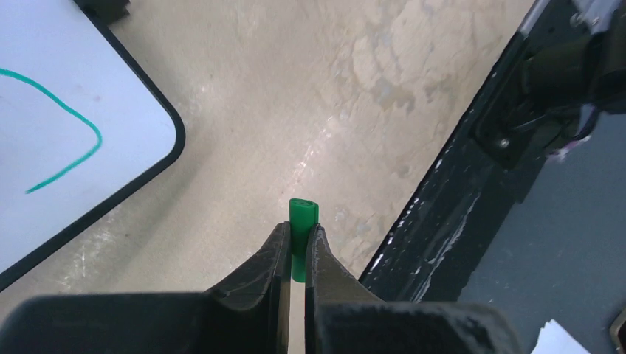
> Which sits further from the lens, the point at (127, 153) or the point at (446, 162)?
the point at (446, 162)
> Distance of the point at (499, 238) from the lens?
34.7 cm
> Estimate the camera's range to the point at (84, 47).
16.9 cm
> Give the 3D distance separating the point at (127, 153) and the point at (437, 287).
29.8 cm
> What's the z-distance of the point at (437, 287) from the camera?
32.1 cm
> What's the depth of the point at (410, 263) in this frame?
31.0 cm
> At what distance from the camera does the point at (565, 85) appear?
28.9 cm
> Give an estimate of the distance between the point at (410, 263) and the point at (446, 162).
10.6 cm
